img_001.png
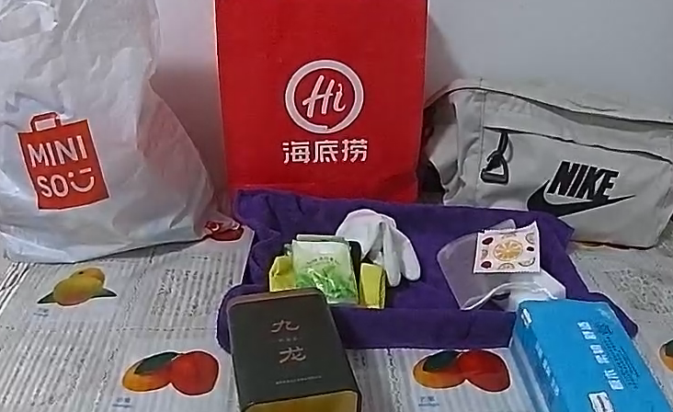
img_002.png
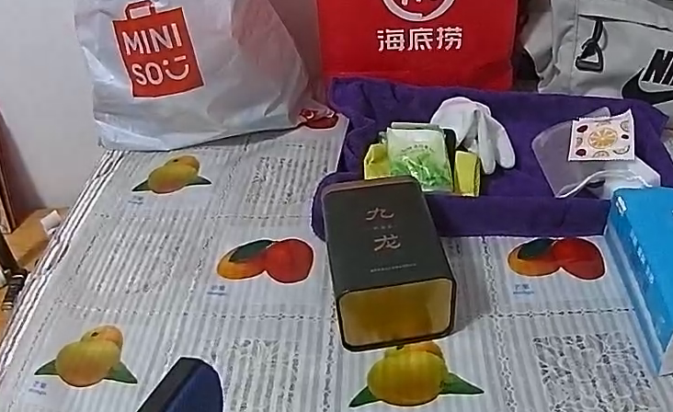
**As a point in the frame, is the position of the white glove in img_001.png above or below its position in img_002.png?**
below

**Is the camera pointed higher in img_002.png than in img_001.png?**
no

